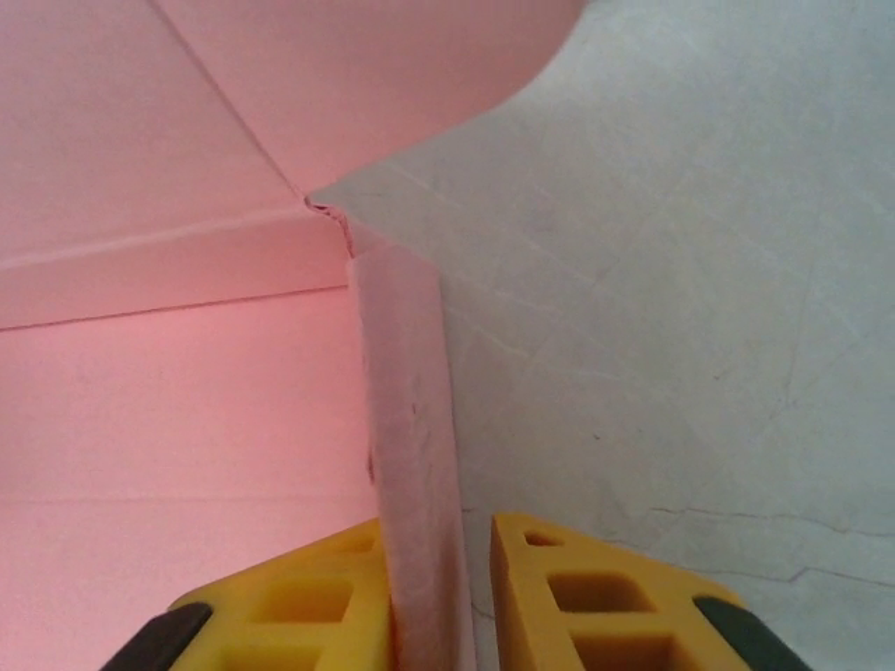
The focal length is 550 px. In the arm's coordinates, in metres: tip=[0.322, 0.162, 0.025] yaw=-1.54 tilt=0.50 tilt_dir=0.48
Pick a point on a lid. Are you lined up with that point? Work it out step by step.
Lid: pixel (162, 115)
Spot straight below the gripper: (449, 544)
Offset right in the image: about -0.063 m
Offset up in the image: about 0.083 m
Image right, in the arm's axes = (cos(yaw), sin(yaw)) = (cos(-1.54), sin(-1.54)) = (0.031, -1.000)
Image up, in the arm's axes = (-sin(yaw), cos(yaw)) = (1.000, 0.031)
Move = offset right * image right + offset up * image up = -0.063 * (0.031, -1.000) + 0.083 * (1.000, 0.031) = (0.081, 0.066) m
Goal = tip + move = (0.322, 0.162) + (0.081, 0.066) = (0.403, 0.228) m
Distance to move = sqrt(0.081^2 + 0.066^2) = 0.104 m
Lined up (within 0.02 m)? 0.104 >= 0.02, so no
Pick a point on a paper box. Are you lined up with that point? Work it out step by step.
Paper box: pixel (221, 355)
Spot straight below the gripper: (449, 544)
Offset right in the image: about -0.052 m
Offset up in the image: about 0.032 m
Image right, in the arm's axes = (cos(yaw), sin(yaw)) = (cos(-1.54), sin(-1.54)) = (0.031, -1.000)
Image up, in the arm's axes = (-sin(yaw), cos(yaw)) = (1.000, 0.031)
Move = offset right * image right + offset up * image up = -0.052 * (0.031, -1.000) + 0.032 * (1.000, 0.031) = (0.030, 0.053) m
Goal = tip + move = (0.322, 0.162) + (0.030, 0.053) = (0.352, 0.215) m
Distance to move = sqrt(0.030^2 + 0.053^2) = 0.061 m
Lined up (within 0.02 m)? 0.061 >= 0.02, so no
